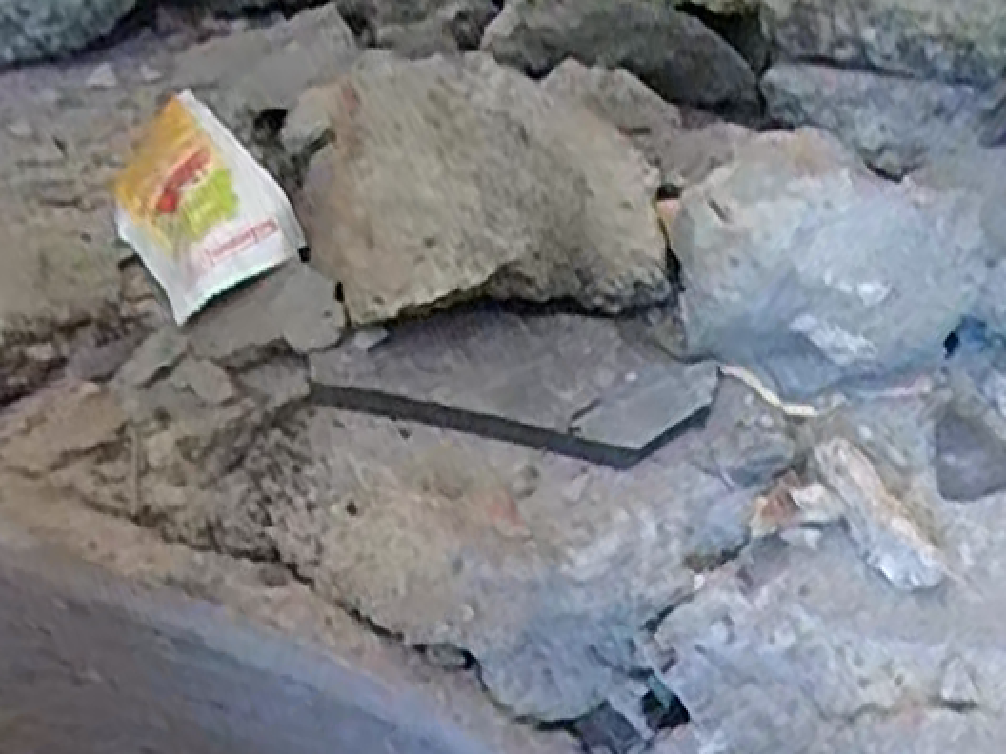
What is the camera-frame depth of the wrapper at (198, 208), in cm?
28.4
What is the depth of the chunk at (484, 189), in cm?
26.6
